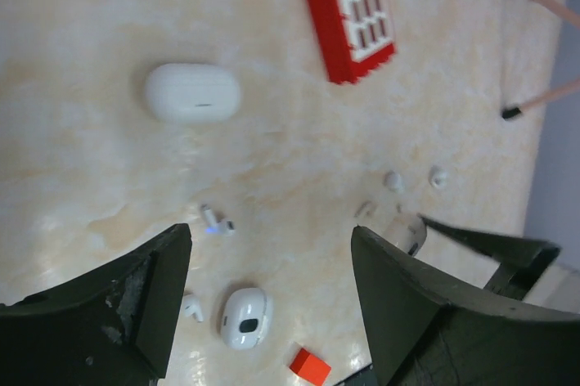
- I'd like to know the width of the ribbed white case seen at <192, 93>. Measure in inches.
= 1.5
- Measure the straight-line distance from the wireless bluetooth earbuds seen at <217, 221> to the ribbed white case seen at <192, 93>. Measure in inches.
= 4.1
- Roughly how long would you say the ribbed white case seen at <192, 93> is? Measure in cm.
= 6.5
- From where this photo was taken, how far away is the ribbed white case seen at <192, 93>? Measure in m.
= 0.231
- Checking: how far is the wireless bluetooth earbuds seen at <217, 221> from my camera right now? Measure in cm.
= 28.7
